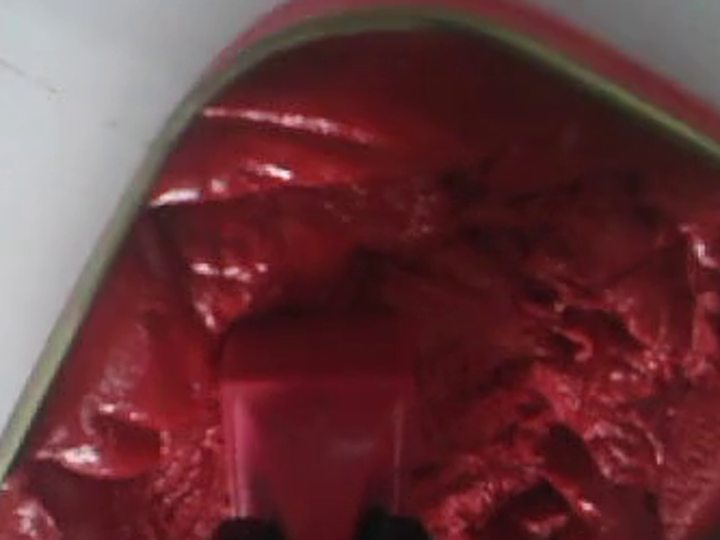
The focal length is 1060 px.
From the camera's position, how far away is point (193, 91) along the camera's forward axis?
0.435 ft

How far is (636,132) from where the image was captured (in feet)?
0.38

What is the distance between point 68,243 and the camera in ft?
0.48

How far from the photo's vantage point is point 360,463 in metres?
0.11

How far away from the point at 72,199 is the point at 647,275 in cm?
7.5

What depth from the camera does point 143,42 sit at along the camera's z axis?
0.13 m

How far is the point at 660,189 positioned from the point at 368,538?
4.8 centimetres

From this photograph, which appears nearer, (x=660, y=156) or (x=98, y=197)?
(x=660, y=156)

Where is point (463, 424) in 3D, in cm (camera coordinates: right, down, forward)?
(1.2, 1.8, 12.3)

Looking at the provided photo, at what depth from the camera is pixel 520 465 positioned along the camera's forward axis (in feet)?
0.41

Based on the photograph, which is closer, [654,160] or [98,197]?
[654,160]

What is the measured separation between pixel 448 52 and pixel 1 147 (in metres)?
0.07

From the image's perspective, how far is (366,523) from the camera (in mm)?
110

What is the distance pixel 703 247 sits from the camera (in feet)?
0.39

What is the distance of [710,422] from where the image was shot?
0.405 feet

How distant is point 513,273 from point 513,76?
0.02 meters

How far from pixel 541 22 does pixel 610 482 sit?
0.05m

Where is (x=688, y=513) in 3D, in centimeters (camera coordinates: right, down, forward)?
(3.8, 2.9, 12.7)

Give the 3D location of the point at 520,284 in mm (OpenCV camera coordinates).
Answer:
(18, 2, 119)
